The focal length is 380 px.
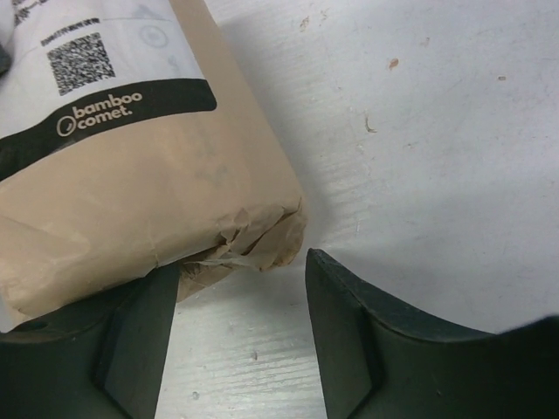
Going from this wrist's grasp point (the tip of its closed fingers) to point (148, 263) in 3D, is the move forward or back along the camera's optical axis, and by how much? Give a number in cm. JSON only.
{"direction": "back", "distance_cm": 5.2}

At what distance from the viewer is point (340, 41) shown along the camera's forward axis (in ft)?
0.573

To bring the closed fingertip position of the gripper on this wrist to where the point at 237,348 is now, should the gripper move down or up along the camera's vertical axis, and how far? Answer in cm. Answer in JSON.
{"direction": "down", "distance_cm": 4.8}

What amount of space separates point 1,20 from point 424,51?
15.5cm

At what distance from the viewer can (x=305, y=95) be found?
177mm

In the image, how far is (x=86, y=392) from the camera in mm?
61

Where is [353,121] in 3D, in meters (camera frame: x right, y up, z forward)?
(0.032, 0.039, 0.172)

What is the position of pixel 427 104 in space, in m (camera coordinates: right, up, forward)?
(0.062, 0.045, 0.165)

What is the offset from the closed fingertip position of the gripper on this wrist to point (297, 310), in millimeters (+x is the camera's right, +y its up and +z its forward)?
(23, -28, 25)

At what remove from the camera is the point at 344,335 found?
3.60 inches

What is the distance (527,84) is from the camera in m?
0.158

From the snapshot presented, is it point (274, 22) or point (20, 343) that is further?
point (274, 22)

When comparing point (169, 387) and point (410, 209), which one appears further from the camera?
point (169, 387)

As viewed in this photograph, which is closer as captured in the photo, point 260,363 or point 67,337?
point 67,337

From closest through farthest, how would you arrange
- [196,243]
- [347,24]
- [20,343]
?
[20,343] < [196,243] < [347,24]

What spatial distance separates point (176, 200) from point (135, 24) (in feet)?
0.171

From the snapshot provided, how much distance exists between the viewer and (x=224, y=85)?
0.116 m

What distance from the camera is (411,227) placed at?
0.540ft

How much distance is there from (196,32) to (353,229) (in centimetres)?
10.1

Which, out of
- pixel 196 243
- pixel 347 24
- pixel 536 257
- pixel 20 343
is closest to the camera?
pixel 20 343

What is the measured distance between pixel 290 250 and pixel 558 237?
10.3cm

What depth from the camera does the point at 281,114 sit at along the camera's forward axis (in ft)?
0.587

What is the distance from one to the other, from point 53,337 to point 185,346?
0.136 metres

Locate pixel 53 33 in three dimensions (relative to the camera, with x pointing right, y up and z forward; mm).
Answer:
(-60, 47, 95)

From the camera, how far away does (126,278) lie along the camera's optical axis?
0.318 ft

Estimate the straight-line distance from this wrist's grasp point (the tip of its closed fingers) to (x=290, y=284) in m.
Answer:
0.037
